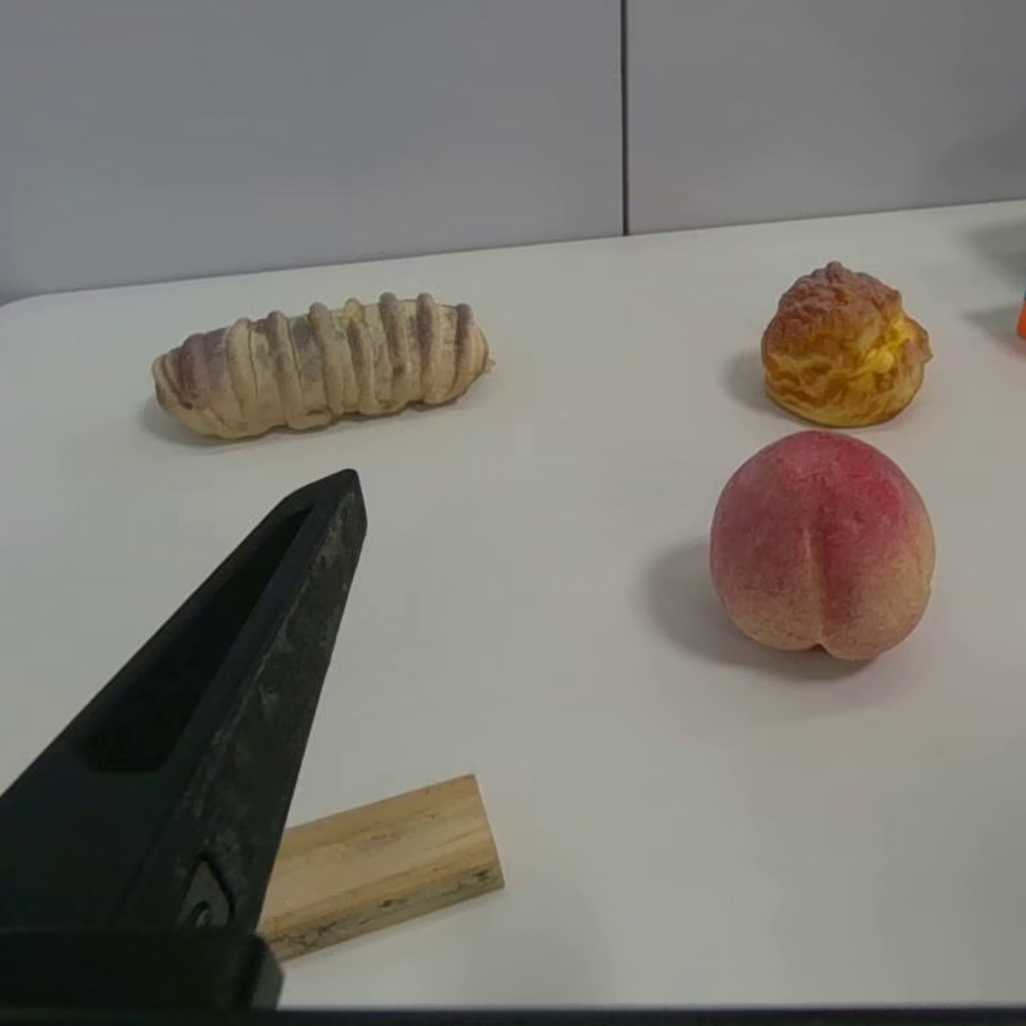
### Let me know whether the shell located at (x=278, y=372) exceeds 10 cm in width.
No.

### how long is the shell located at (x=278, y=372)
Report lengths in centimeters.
15.1

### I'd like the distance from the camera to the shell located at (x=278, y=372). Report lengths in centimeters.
41.7

